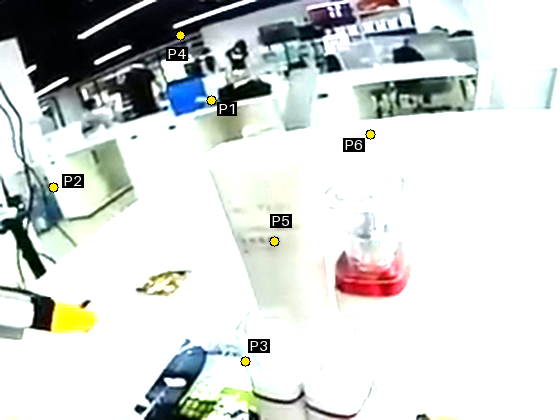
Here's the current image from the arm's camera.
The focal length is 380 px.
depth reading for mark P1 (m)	2.99
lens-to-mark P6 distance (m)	0.99
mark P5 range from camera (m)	0.20
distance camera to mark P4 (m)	5.54
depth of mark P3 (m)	0.18
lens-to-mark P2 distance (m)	3.44
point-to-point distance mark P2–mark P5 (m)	3.97
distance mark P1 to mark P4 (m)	3.34
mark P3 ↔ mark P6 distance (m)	0.89
